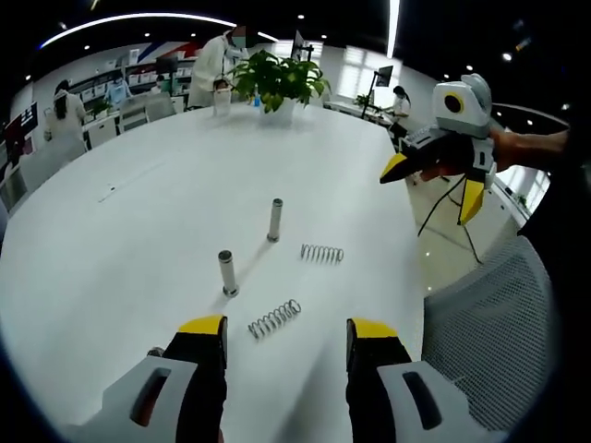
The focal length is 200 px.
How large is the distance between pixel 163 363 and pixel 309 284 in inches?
6.84

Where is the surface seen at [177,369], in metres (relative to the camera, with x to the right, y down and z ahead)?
(-0.042, 0.052, 0.049)

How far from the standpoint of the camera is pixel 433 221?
1936 millimetres

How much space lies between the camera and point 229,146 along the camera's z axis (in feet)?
1.568

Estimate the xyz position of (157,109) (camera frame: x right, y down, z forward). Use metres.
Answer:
(-1.620, -1.474, 1.630)

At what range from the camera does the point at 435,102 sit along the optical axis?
3.069 metres

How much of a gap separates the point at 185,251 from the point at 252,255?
0.085 m

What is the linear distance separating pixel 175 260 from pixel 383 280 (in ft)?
0.845

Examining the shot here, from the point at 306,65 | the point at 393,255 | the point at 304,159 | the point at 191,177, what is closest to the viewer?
the point at 393,255

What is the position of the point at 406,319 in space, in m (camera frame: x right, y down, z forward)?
(0.138, 0.106, 0.184)

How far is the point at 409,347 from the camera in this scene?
15.8 cm

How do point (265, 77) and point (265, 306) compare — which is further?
point (265, 77)

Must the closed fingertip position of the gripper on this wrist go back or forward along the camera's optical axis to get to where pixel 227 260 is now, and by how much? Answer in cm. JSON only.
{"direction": "forward", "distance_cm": 3.2}

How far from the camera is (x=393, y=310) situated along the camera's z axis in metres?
0.193

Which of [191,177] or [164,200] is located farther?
[191,177]

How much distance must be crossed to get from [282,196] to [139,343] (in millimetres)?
296

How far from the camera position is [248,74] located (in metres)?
0.549

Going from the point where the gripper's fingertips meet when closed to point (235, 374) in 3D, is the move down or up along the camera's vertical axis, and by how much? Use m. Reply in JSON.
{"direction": "down", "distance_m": 0.063}

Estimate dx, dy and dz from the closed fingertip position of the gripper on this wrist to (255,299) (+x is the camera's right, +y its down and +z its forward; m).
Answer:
(-0.039, 0.011, 0.070)

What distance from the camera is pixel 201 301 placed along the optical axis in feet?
0.565

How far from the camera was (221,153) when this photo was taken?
435 mm

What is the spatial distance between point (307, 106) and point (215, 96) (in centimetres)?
103.8

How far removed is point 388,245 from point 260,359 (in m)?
0.239

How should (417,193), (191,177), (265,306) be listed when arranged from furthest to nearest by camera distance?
1. (417,193)
2. (191,177)
3. (265,306)

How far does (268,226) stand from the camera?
268 millimetres

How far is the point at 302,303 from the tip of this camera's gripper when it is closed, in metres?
0.077

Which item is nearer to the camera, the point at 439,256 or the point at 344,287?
the point at 344,287
